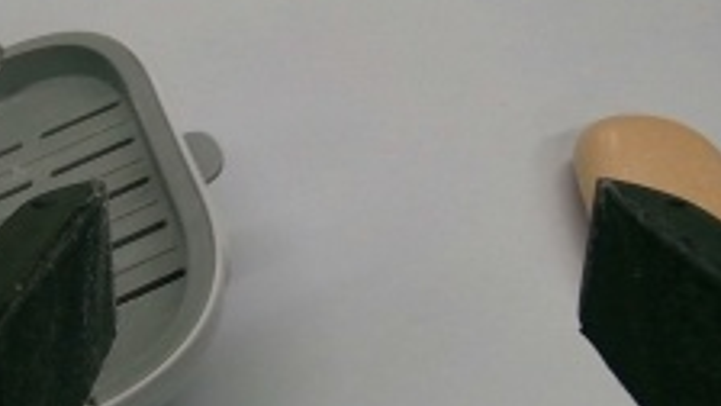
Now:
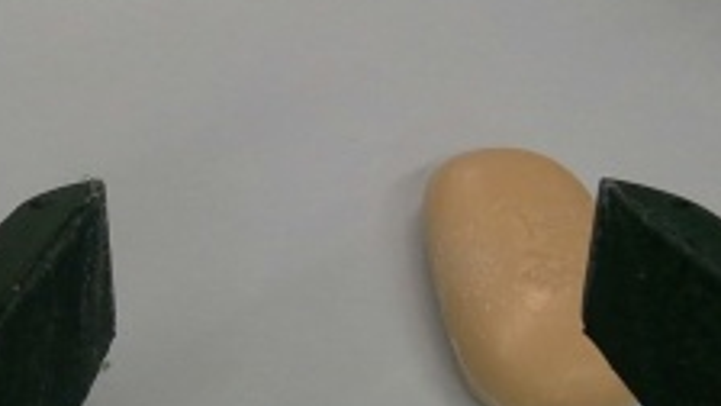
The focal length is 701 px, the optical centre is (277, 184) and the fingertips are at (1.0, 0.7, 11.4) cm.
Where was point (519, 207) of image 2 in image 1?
[666, 165]
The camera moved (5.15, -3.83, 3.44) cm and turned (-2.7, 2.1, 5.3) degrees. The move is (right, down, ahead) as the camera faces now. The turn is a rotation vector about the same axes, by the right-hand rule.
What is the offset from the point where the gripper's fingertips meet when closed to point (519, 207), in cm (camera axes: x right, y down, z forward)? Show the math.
In image 1: (666, 165)
Lens distortion: small
With the camera's turn undone = (666, 165) rotated by (2.7, -2.1, -5.3) degrees = (630, 98)
Shift in x = 630 − 519 = 111 px
Pixels from centre = 630 − 277 = 353 px
Depth = (focal length × move right − pixels from centre × move ahead) / shift = (701 × 5.15 − 353 × 3.44) / 111 = (3610.15 − 1214.32) / 111 = 2395.83 / 111 = 21.6 cm
Right of the camera = (x − centre x) × depth / focal length = (519 − 277) × 21.6 / 701 = 7.5 cm
Down from the camera = (y − centre y) × depth / focal length = (207 − 184) × 21.6 / 701 = 0.7 cm
Offset = (right, down, depth) − fingertips = (7.5, 0.7, 21.6) − (1.0, 0.7, 11.4) = (6.5, 0.0, 10.2) cm
Would the fingertips close on that exact spot? no
